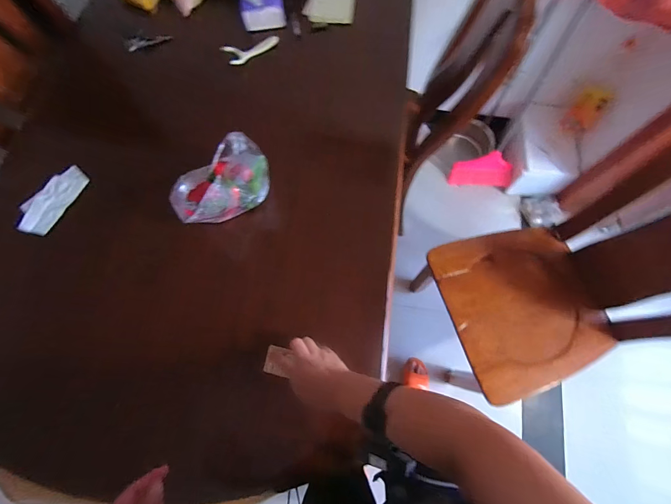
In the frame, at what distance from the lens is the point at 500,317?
88.1 centimetres

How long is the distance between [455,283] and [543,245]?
0.305m

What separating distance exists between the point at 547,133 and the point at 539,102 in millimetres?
239

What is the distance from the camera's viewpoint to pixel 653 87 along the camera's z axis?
1009 millimetres

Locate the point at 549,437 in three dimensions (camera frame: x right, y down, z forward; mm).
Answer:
(772, 670, 1146)

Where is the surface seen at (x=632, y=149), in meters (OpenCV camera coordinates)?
(0.938, -0.322, 1.001)

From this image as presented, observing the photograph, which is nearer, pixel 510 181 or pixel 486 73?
pixel 486 73

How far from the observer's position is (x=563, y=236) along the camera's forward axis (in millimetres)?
947

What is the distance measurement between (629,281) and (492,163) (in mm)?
728

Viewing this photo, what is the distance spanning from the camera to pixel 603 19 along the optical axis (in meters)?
0.931

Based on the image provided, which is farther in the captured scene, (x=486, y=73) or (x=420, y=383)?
(x=420, y=383)

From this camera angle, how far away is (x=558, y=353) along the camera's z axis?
33.49 inches

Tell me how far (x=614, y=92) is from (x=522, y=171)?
14.59 inches

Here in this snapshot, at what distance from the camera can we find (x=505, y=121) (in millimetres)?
1358

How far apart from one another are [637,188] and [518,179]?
604mm

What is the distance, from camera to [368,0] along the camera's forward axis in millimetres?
822

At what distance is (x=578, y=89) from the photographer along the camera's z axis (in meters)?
1.175

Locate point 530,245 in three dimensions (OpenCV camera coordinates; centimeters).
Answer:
(58.3, -1.8, 94.7)

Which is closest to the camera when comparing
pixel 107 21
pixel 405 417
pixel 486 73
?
pixel 405 417

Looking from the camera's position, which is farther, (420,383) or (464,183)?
(464,183)

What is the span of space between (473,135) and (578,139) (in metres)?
0.397

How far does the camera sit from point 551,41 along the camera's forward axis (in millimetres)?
1024

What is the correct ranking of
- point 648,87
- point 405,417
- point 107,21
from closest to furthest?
point 405,417
point 107,21
point 648,87
